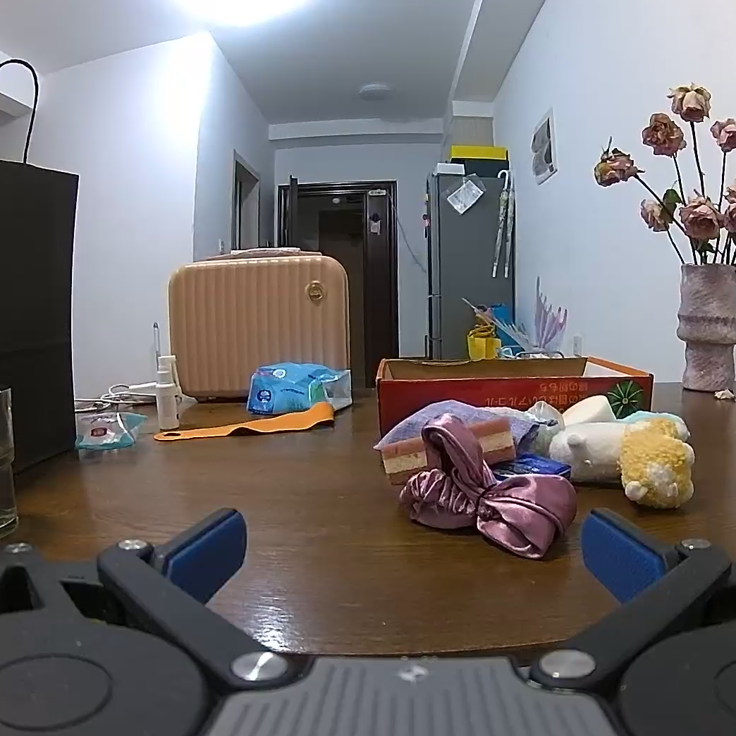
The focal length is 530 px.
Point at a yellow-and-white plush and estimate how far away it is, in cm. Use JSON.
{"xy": [655, 467], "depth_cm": 35.2}
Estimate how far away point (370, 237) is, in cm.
489.9
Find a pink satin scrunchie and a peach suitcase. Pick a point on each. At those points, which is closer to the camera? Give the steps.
Pink satin scrunchie: pixel (489, 503), depth ≈ 32.4 cm
Peach suitcase: pixel (260, 326), depth ≈ 82.7 cm
Compare the depths: 32.4 < 82.7
Answer: pink satin scrunchie
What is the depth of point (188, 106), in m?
2.69
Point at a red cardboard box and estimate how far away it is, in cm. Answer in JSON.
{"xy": [514, 384], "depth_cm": 57.9}
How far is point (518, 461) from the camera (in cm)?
41.9
